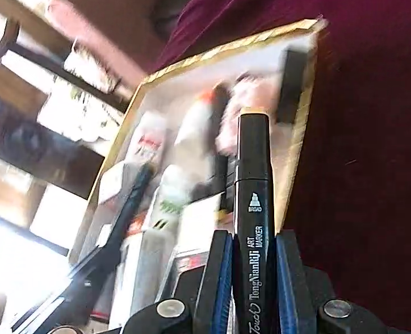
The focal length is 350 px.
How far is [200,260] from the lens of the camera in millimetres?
210

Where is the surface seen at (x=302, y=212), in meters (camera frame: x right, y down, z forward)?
(0.058, 0.028, 0.204)

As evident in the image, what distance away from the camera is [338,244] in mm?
190

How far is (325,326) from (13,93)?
2.972 m

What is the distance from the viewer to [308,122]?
203 mm

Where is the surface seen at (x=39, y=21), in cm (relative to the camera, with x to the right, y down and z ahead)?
(-153.7, -128.0, 272.4)

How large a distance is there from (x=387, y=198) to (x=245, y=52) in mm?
177

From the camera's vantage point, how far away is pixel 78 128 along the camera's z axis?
2.087 metres

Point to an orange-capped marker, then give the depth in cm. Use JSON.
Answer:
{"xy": [250, 281], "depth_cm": 10.4}

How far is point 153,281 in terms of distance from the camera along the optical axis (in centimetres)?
25.6

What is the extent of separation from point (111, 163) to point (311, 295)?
302mm

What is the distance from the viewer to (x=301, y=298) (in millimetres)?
80

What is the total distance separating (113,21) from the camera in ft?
4.019

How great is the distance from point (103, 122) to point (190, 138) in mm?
1695

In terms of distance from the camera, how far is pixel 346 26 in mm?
264

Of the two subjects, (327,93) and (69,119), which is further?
(69,119)

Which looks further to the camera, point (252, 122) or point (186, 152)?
point (186, 152)

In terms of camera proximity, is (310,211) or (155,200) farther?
(155,200)
